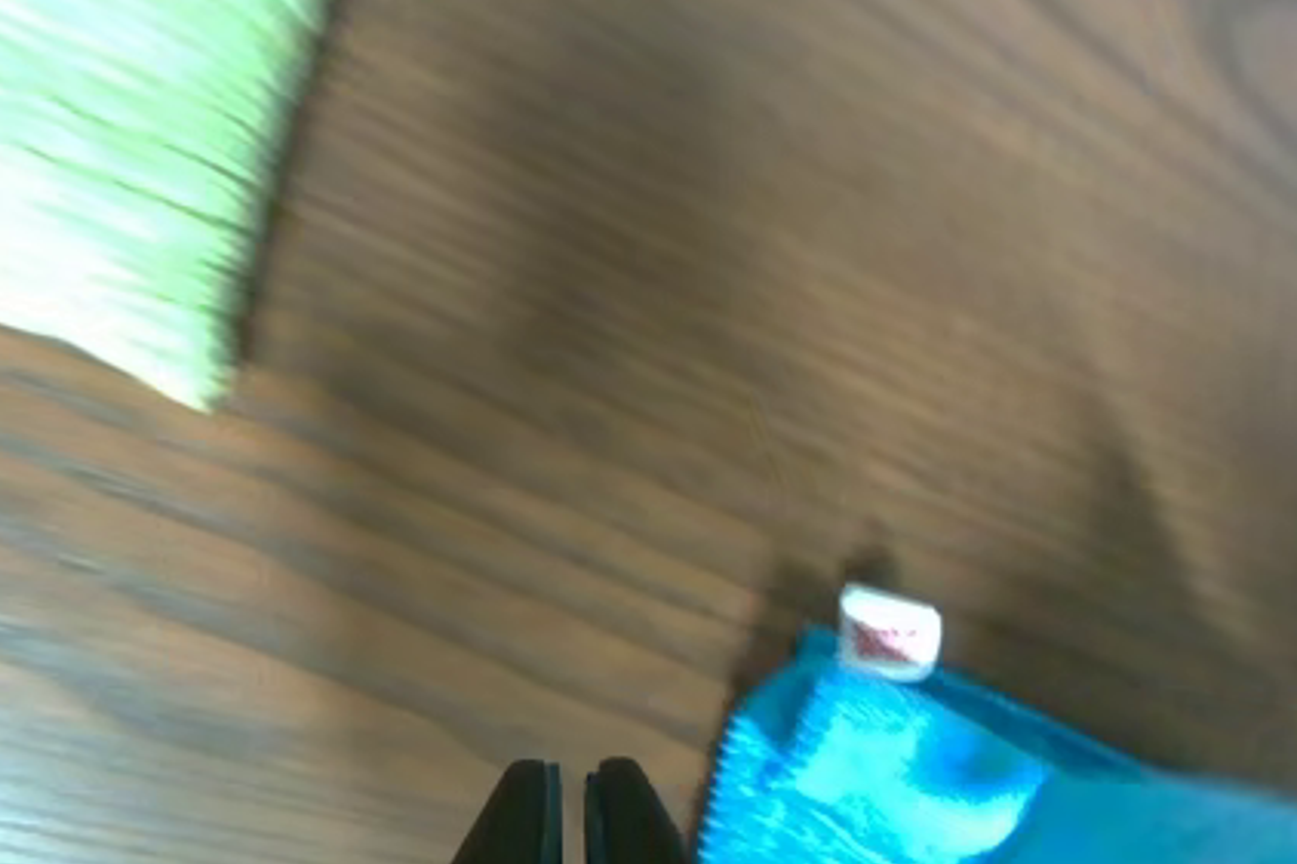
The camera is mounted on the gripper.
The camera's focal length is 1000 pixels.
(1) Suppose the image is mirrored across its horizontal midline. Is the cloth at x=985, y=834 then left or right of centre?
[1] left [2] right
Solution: 2
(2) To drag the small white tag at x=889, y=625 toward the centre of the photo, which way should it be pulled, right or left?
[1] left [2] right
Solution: 1
